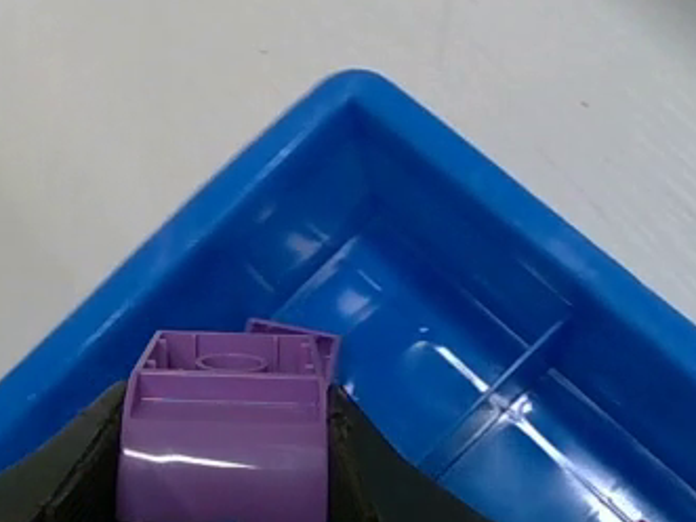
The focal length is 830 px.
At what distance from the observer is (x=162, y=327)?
24.1 cm

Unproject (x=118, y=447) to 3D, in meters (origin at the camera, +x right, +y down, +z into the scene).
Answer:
(-0.034, 0.028, 0.119)

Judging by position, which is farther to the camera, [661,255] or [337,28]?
[337,28]

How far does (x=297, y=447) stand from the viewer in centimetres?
12.0

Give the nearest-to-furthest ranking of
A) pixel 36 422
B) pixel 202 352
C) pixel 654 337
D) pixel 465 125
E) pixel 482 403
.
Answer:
pixel 202 352 < pixel 654 337 < pixel 36 422 < pixel 482 403 < pixel 465 125

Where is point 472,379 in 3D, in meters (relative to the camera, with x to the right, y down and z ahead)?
(0.041, 0.040, 0.282)

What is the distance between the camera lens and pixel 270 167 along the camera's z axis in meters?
0.232

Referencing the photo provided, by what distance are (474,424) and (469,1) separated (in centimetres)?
17.0

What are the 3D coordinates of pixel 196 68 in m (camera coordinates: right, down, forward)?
(-0.064, -0.080, 0.346)

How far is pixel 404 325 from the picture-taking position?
292 millimetres

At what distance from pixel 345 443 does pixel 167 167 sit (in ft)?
0.782

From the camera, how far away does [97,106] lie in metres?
0.346

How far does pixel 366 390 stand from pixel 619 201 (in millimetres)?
112

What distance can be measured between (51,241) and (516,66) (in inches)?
7.68

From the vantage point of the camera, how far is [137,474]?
0.382 feet

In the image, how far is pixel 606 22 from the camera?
32.8cm

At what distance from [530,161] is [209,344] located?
0.610 feet

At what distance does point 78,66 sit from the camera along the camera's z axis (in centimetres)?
35.5

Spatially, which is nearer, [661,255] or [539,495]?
[539,495]

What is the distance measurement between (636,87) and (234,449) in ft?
0.820

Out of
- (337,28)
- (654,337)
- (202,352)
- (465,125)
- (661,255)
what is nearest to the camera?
(202,352)

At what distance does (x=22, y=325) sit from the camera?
0.315m

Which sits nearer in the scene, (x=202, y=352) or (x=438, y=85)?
(x=202, y=352)
